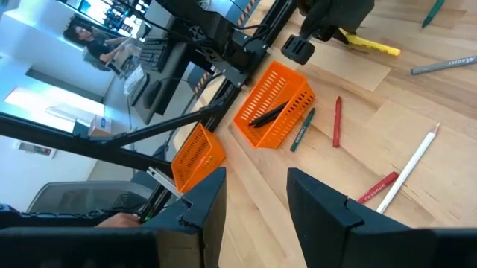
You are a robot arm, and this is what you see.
**Question:** How far is the grey pen displaced vertically from the end effector's aim, in the end effector frame? (in mm) No need to be exact. Spell it out.
**Answer:** forty millimetres up

**Question:** how much further does the gripper need to advance to be level with the red stick seen at (386, 182)
(in mm) No need to be exact. Spell it out.
**Answer:** one hundred seventy-two millimetres

**Question:** How far do I need to slide sideways to line up with the grey pen? (in mm) No need to be exact. Spell it out.
**Answer:** two hundred sixty-five millimetres to the right

